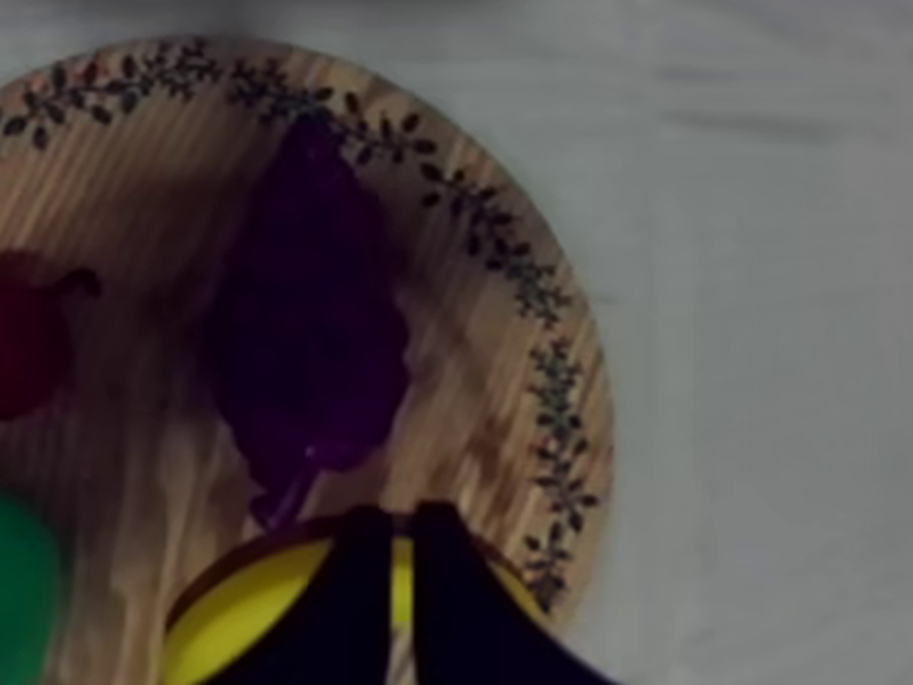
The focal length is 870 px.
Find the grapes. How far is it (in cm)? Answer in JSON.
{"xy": [311, 338], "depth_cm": 25.5}
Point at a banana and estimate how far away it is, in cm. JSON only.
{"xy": [238, 606], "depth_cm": 27.2}
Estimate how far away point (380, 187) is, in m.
0.30
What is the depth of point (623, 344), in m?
0.34
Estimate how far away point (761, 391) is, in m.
0.36
